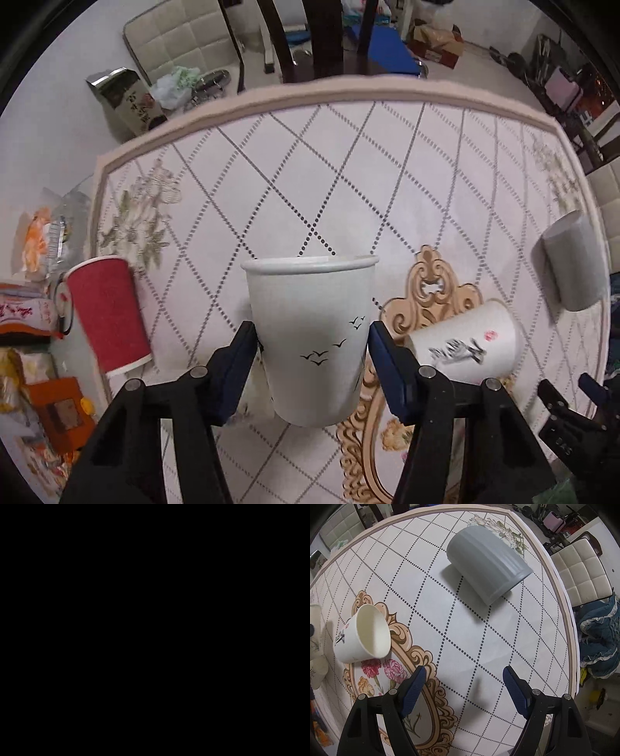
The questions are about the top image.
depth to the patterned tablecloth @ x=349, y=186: 22.1 centimeters
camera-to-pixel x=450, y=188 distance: 21.5 centimeters
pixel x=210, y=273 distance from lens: 21.8 centimeters
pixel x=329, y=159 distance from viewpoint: 22.7 centimeters
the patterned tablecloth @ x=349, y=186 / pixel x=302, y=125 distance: 9.5 centimeters
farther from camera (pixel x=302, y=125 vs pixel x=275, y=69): Pixel x=275, y=69
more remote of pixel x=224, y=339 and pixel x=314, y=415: Pixel x=224, y=339
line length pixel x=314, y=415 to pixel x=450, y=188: 24.1 centimeters
